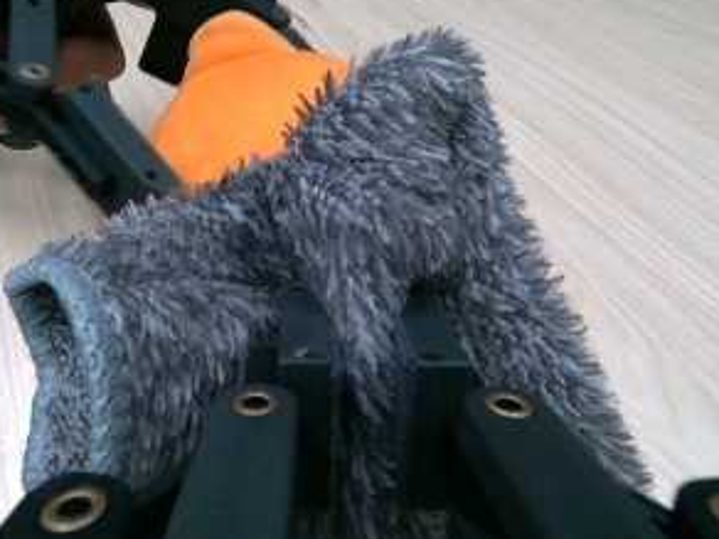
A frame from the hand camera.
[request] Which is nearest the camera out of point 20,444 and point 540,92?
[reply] point 20,444
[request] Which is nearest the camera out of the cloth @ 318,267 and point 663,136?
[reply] cloth @ 318,267
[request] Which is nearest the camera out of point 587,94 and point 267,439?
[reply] point 267,439
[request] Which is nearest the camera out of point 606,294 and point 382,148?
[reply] point 382,148
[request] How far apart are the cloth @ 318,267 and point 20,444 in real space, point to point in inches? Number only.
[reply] 6.1
